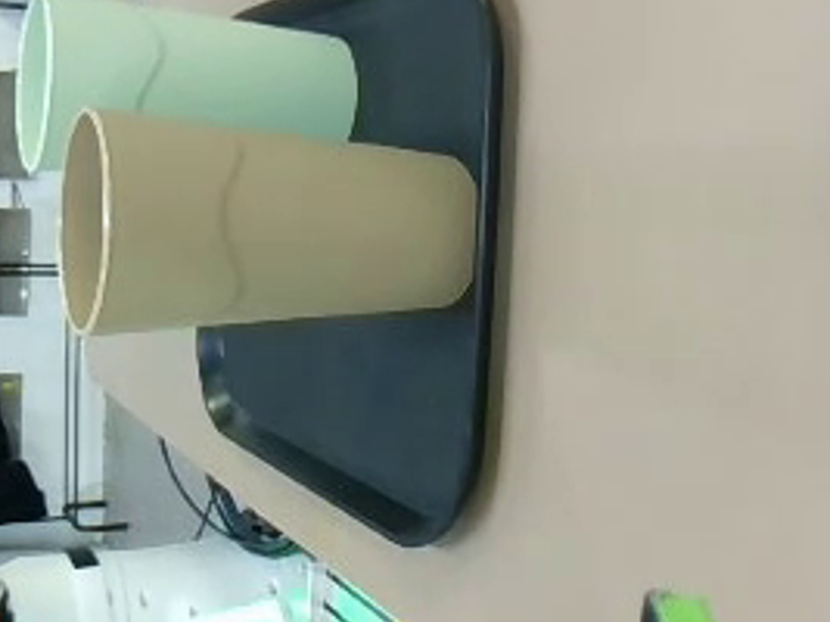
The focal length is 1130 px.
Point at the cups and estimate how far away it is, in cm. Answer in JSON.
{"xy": [256, 222], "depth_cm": 40.4}
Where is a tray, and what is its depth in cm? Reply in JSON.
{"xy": [380, 405], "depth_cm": 53.0}
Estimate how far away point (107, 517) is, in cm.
444.2
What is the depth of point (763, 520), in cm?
31.4
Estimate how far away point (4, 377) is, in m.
4.28
